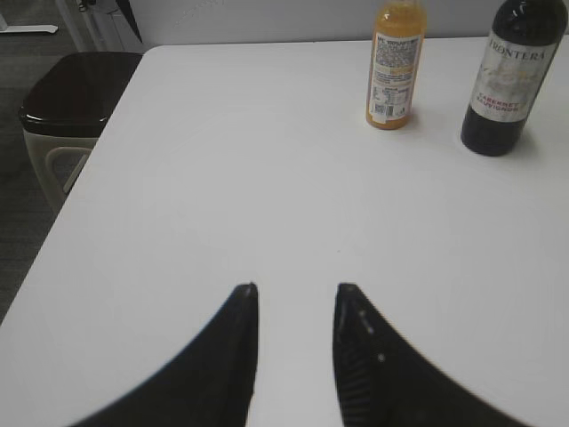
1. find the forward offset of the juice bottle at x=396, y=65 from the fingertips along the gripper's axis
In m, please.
Around 0.323 m
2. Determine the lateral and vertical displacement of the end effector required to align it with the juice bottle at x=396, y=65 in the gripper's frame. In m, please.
Right 0.097 m, up 0.047 m
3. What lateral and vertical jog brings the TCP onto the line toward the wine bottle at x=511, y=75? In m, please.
Right 0.184 m, up 0.041 m
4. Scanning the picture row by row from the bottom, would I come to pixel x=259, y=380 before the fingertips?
Yes
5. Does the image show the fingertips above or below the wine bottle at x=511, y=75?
Below
